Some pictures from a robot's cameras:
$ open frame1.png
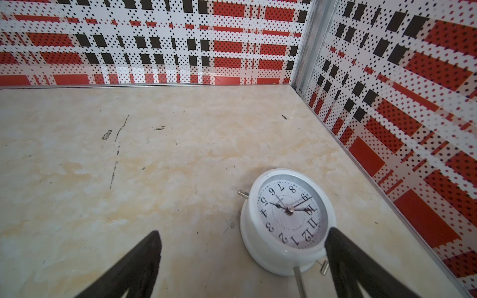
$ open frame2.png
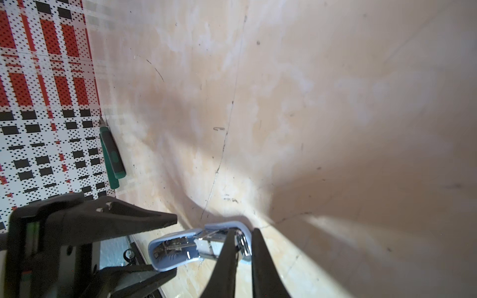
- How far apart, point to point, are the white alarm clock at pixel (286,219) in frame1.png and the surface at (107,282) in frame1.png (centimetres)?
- About 13.0 cm.
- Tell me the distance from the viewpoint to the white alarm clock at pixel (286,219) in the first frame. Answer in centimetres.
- About 15.3 cm.
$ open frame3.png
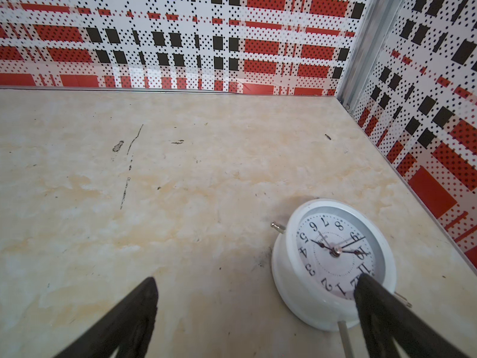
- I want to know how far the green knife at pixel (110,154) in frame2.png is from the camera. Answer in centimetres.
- About 37.4 cm.
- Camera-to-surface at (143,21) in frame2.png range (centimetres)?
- About 17.8 cm.
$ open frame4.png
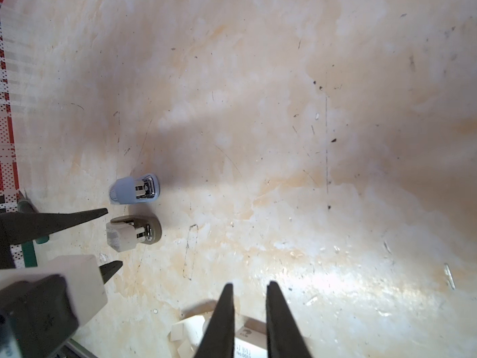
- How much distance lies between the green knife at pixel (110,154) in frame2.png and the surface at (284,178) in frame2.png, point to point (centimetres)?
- About 42.4 cm.
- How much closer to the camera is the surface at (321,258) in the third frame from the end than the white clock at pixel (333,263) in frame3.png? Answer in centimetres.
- 5.8 cm.
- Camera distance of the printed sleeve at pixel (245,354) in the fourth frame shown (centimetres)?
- About 18.0 cm.
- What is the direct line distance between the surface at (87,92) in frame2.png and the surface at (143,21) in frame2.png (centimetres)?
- About 44.7 cm.
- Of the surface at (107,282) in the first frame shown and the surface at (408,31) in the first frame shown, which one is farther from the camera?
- The surface at (408,31) in the first frame shown.
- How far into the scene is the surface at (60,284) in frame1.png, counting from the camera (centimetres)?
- About 13.9 cm.
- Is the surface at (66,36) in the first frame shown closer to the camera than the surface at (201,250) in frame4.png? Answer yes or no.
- No.
